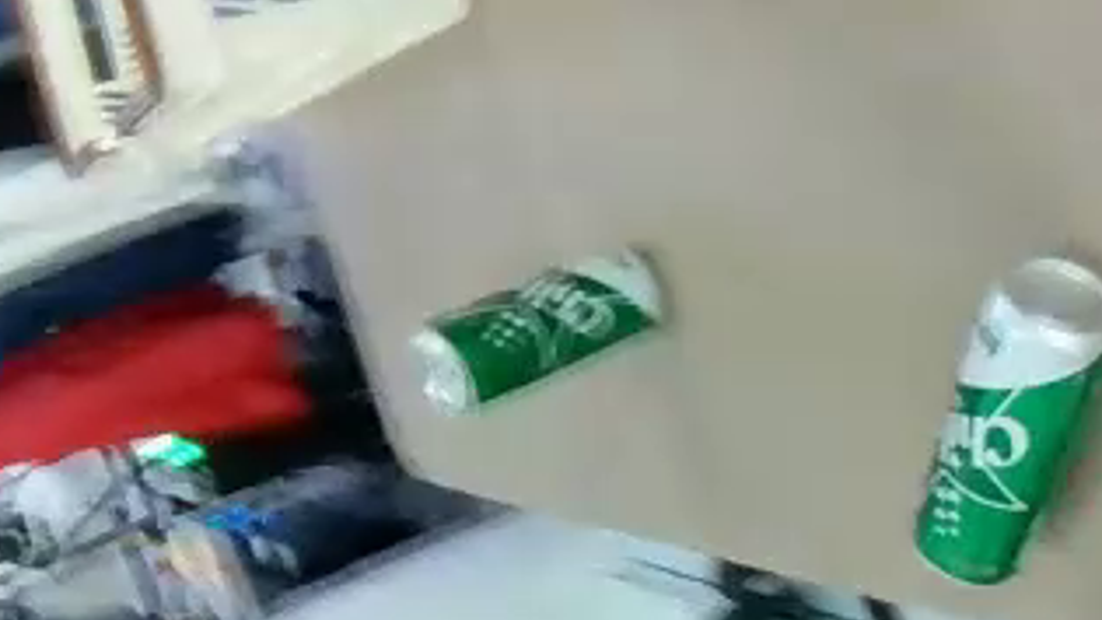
**Question:** how wide would u say the can located at x=1051, y=327 is
1. 4.9cm
2. 2.7cm
**Answer:** 1. 4.9cm

**Question:** Checking: how far is the can located at x=1051, y=327 from my camera right now?
1. 42.5cm
2. 84.7cm
**Answer:** 1. 42.5cm

